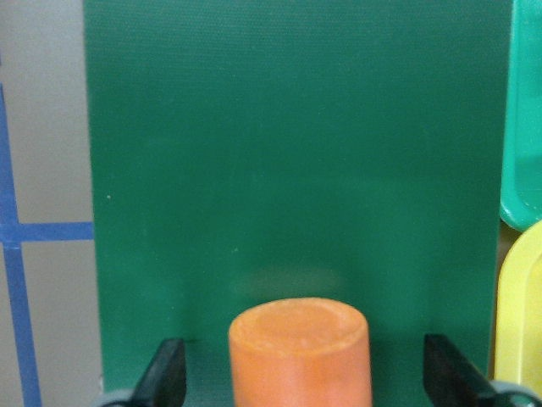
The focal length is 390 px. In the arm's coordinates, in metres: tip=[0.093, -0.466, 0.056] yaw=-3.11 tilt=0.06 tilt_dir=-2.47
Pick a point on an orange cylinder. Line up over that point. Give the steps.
Orange cylinder: pixel (300, 349)
Spot straight below the gripper: (301, 345)
Error right in the picture ≈ -0.005 m
Error up in the picture ≈ 0.016 m
Picture right, in the arm's axes = (cos(yaw), sin(yaw)) = (cos(-3.11), sin(-3.11)) = (-1.000, -0.032)
Picture up, in the arm's axes = (-sin(yaw), cos(yaw)) = (0.032, -1.000)
Move = error right * picture right + error up * picture up = -0.005 * (-1.000, -0.032) + 0.016 * (0.032, -1.000) = (0.006, -0.016) m
New position = tip + move = (0.093, -0.466) + (0.006, -0.016) = (0.099, -0.482) m
Length of the move = sqrt(0.006^2 + (-0.016)^2) = 0.017 m
Already lined up (within 0.02 m)? 0.017 < 0.02, so yes
